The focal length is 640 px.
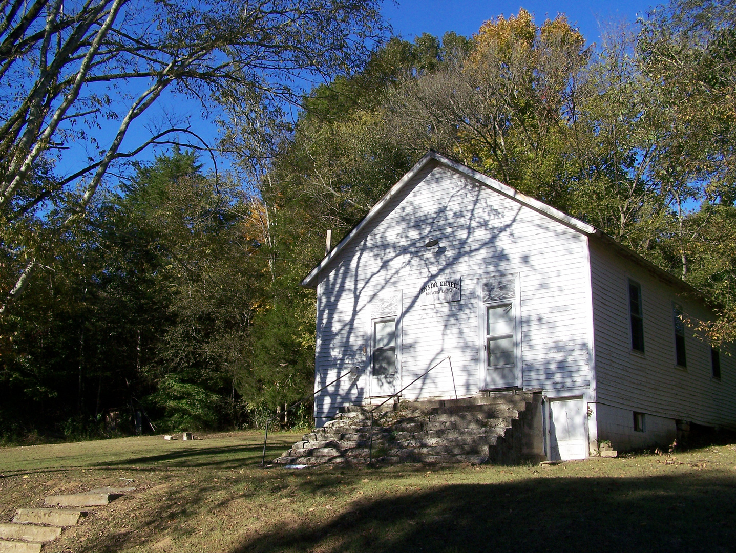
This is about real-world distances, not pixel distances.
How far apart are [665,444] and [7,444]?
22.4 meters

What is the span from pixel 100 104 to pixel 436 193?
26.7ft

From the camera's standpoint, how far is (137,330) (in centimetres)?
3030

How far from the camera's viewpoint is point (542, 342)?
545 inches

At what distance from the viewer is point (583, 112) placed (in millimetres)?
26297

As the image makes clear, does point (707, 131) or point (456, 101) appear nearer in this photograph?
point (707, 131)

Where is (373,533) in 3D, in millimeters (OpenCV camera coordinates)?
(65, 2957, 7355)

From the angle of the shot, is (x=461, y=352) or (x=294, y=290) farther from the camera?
(x=294, y=290)

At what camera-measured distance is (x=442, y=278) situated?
15688mm

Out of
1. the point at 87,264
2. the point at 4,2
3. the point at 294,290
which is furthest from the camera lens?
the point at 294,290

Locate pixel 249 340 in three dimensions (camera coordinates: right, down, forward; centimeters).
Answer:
(-533, 286, 2872)

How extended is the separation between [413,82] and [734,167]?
16.8 m

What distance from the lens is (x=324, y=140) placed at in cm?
2784

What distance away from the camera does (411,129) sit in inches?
1100

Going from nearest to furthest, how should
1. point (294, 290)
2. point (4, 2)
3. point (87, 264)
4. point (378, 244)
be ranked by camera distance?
point (4, 2)
point (87, 264)
point (378, 244)
point (294, 290)

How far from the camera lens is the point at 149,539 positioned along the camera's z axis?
8.39 m

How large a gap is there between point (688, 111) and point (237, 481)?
13218 mm

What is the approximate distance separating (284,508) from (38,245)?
650 cm

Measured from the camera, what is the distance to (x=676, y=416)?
1612 centimetres

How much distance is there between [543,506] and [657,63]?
13.2 metres

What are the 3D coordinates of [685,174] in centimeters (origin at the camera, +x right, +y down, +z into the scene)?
(1124, -360, 2266)

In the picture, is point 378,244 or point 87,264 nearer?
point 87,264

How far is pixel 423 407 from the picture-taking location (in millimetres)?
14680
